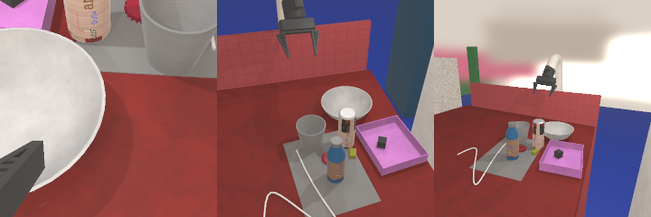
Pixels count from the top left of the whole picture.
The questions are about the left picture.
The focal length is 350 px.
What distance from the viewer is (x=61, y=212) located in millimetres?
338

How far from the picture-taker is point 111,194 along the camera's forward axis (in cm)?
34.4

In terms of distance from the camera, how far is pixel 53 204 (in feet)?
1.120

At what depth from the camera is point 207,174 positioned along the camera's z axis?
35.0 centimetres

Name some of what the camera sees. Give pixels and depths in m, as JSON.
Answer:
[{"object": "cup", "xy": [178, 13], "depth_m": 0.410}]

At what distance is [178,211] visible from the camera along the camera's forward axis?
1.094 feet
